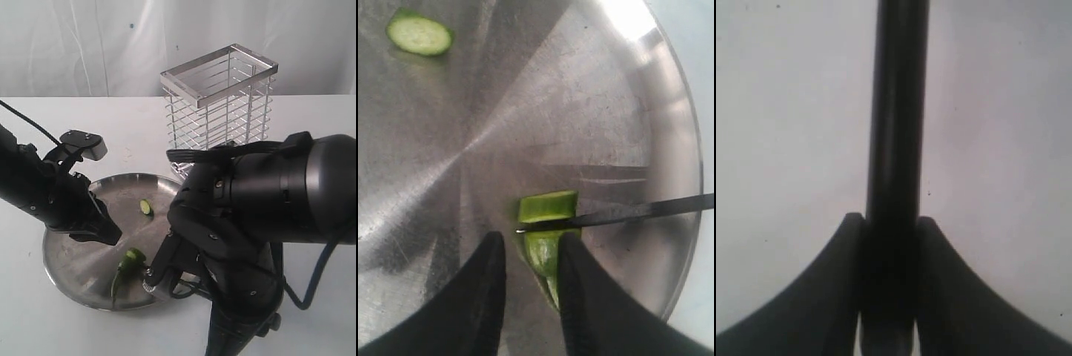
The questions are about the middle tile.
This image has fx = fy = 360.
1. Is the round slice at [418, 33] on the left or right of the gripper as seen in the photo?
left
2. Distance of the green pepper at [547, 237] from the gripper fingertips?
about 37 millimeters
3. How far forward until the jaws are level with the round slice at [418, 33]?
about 67 millimeters
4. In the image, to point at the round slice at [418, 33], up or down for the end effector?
up
